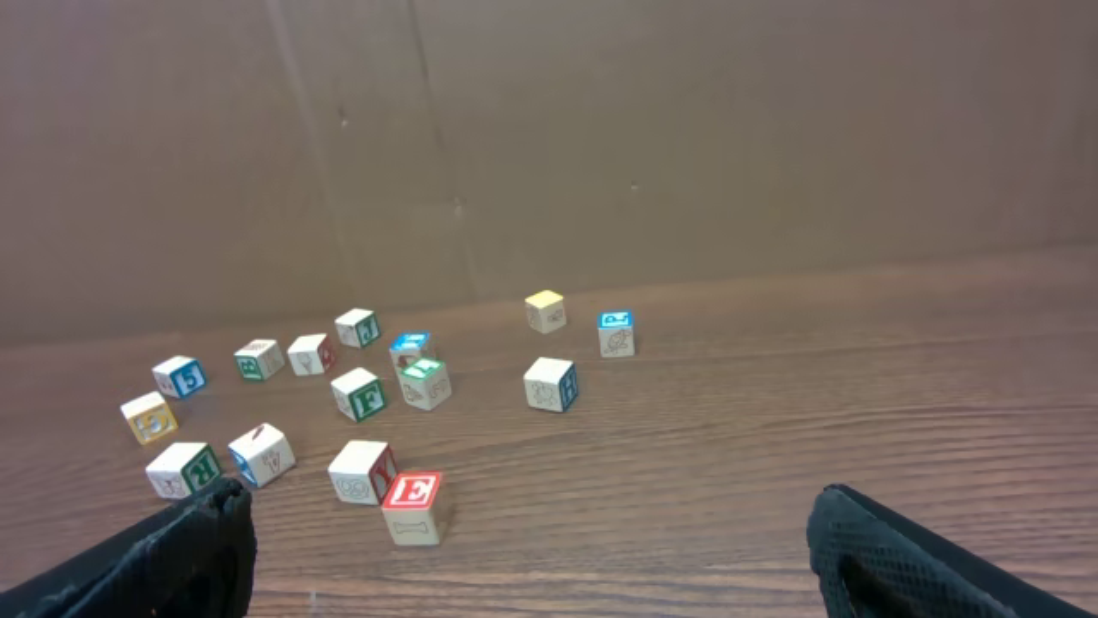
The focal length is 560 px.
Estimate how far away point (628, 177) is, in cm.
57.1
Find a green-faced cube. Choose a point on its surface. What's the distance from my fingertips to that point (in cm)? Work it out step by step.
Where the fingertips would meet: at (543, 511), depth: about 9.5 cm
Green-faced cube: at (355, 387), depth: about 45.5 cm
Ahead = object depth - fingertip depth = 45.5 - 9.5 = 36.0 cm
Right of the fingertips: about -15.4 cm
Down from the fingertips: about 3.1 cm
Total distance = sqrt(ahead^2 + right^2 + down^2) = sqrt(36.0^2 + (-15.4)^2 + 3.1^2) = 39.3 cm
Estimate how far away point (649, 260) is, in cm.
60.7
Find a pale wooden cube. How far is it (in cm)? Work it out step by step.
Location: (364, 471)
Opposite edges: (328, 472), (397, 472)
Apparent size = 397 - 328 = 69 px
Physical size: about 4.4 cm
Distance from the camera = focal length * physical size / apparent size = 560 * 4.4 / 69 = 35.7 cm
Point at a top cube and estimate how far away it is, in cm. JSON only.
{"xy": [546, 318], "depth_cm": 54.8}
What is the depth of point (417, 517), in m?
0.325
